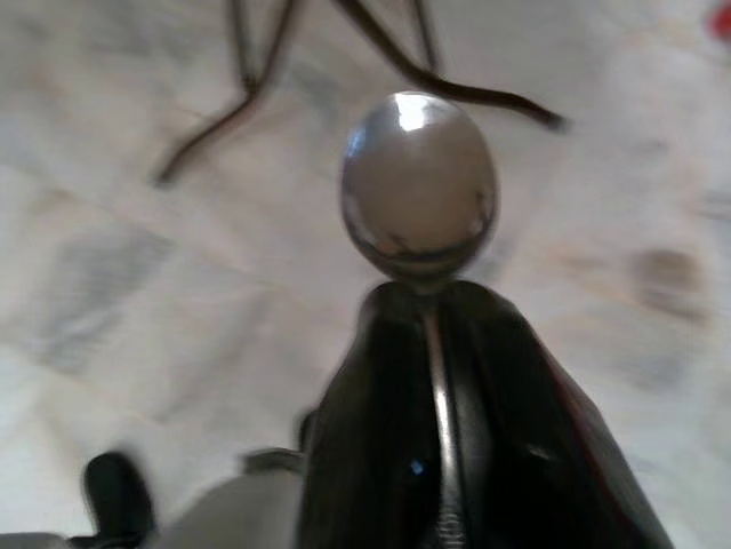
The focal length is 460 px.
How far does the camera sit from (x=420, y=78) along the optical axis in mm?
594

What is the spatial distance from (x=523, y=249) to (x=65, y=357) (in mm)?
742

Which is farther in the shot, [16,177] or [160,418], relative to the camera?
[16,177]

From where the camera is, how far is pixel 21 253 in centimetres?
78.8

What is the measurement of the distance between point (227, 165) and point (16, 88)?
0.439m

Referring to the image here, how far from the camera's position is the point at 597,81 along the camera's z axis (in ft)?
2.588

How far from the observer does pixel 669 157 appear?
2.520 ft

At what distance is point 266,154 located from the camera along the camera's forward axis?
2.563 ft

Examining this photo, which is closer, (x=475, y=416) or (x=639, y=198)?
(x=475, y=416)

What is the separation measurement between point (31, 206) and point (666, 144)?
1114 millimetres

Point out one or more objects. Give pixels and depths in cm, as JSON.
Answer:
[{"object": "shiny steel spoon", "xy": [419, 193], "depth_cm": 9.7}]

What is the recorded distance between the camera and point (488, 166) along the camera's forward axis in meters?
0.102

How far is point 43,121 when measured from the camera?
82.3cm

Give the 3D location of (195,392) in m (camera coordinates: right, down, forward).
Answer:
(-0.246, 0.187, 0.664)

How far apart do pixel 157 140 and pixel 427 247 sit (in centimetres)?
82.6

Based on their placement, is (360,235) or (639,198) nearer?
(360,235)

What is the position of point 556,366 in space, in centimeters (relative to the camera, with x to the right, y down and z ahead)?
(2.9, 1.5, 6.7)

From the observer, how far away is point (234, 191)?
0.774m
